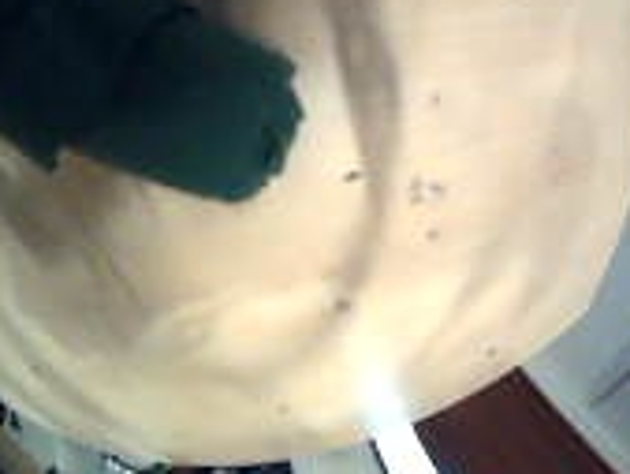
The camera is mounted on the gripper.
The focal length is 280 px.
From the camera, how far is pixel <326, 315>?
12.2 centimeters
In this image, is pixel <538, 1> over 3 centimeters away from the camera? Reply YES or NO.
YES
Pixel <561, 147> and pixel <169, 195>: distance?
15.7 centimeters
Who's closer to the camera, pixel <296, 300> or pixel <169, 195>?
pixel <169, 195>
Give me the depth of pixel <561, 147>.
9.2 centimeters
